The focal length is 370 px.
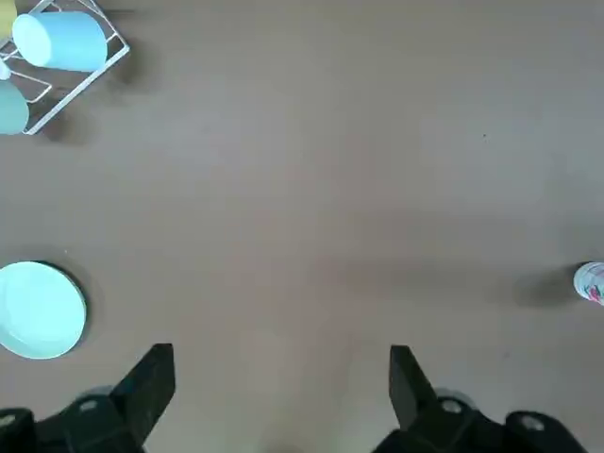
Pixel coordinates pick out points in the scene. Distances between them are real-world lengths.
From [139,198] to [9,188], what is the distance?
232 millimetres

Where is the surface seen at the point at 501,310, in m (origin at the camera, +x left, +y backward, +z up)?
(-0.353, -0.649, -0.142)

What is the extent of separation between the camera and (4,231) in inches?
25.69

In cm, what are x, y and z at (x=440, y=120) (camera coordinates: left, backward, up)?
(-22.4, -59.8, 18.3)

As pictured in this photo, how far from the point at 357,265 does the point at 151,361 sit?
54.0 cm

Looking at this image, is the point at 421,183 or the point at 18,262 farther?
the point at 18,262

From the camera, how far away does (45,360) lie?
69.4cm

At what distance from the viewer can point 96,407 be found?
3.76 inches

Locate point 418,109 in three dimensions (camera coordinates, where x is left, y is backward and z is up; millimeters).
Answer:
(-188, -596, 199)

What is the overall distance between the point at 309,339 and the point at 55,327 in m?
0.473

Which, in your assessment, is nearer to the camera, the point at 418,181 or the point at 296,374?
the point at 418,181

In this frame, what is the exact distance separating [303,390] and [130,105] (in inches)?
23.31

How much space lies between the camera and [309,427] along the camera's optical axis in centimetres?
70.0

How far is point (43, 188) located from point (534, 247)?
862 millimetres

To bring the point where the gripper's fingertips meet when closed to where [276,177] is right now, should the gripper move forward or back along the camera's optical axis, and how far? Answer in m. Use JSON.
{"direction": "forward", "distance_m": 0.466}

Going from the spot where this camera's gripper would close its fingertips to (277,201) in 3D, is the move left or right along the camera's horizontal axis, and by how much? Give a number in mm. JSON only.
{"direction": "left", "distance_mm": 36}

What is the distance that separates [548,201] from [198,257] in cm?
61.0

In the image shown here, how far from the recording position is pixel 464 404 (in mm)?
96

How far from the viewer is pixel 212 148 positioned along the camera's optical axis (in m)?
0.617

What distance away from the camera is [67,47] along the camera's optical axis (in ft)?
1.523

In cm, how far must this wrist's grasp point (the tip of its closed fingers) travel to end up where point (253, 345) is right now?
55.0

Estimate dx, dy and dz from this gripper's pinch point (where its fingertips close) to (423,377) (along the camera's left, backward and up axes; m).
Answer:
(-0.046, 0.041, 0.005)

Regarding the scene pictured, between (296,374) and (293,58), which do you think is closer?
(293,58)

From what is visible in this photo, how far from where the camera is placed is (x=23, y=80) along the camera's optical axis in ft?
1.980

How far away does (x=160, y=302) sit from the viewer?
0.666m
